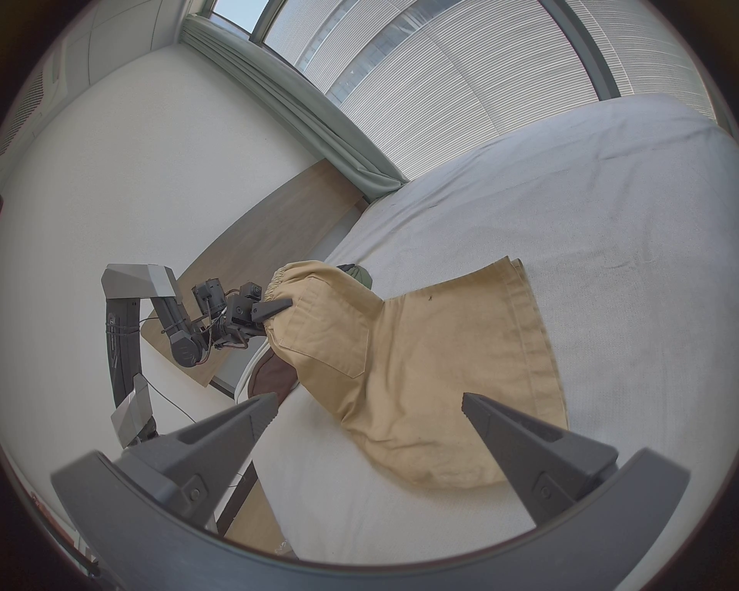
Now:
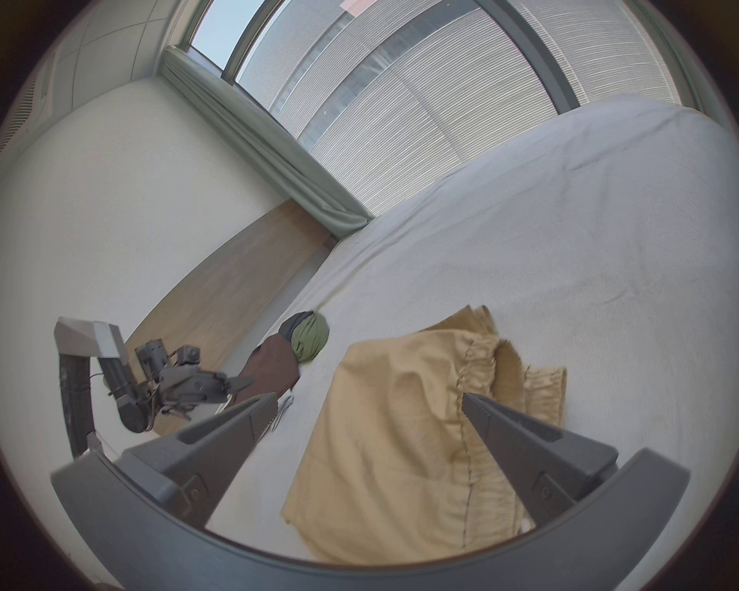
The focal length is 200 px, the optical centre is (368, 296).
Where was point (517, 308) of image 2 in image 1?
[545, 264]
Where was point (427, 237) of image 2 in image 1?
[467, 202]
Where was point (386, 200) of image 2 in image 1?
[417, 162]
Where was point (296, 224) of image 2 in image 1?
[329, 183]
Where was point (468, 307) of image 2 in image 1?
[506, 257]
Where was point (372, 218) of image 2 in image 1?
[406, 182]
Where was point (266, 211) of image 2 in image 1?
[300, 170]
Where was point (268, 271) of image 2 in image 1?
[303, 228]
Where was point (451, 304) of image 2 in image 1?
[490, 258]
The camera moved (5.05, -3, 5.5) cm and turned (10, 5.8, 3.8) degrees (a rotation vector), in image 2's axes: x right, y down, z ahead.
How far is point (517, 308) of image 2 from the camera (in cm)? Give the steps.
Match in image 1: (545, 264)
Lens distortion: too large to triangulate
Estimated depth ≈ 17.7 cm
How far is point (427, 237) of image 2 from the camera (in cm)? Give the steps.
Match in image 1: (467, 202)
Lens distortion: too large to triangulate
Estimated depth ≈ 45.9 cm
